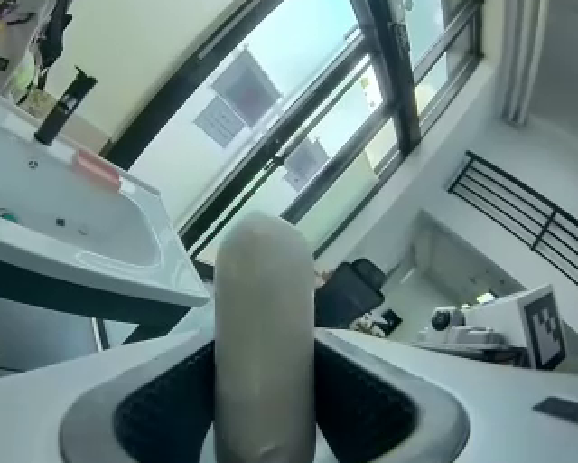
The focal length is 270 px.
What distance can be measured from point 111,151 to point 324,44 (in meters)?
1.54

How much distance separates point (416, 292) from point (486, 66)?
4431 millimetres

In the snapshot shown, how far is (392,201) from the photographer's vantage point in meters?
3.16

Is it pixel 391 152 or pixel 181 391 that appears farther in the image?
pixel 391 152

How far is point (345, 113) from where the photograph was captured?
85.04 inches

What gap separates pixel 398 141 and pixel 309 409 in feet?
11.40

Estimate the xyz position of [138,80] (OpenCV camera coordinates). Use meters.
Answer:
(-0.732, -0.732, 1.087)

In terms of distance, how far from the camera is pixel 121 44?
36.62 inches

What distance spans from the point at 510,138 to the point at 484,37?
1.75 meters

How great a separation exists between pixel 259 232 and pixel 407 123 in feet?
10.59

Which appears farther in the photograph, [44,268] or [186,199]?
[186,199]

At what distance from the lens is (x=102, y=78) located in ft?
3.19

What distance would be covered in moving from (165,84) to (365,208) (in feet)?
8.74

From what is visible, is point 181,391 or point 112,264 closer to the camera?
point 181,391

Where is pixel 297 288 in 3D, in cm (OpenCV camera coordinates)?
(0.3, 2.0, 9.6)

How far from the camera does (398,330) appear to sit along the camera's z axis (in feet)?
18.31

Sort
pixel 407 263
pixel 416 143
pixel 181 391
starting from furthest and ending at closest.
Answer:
pixel 407 263, pixel 416 143, pixel 181 391

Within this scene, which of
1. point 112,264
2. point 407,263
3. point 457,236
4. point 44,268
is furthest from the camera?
point 407,263

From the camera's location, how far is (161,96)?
116.1 centimetres

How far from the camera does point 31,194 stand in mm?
406

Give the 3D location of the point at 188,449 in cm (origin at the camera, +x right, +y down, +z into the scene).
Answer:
(-3.4, 8.1, 8.3)

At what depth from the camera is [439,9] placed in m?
2.19

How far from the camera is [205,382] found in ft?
0.31
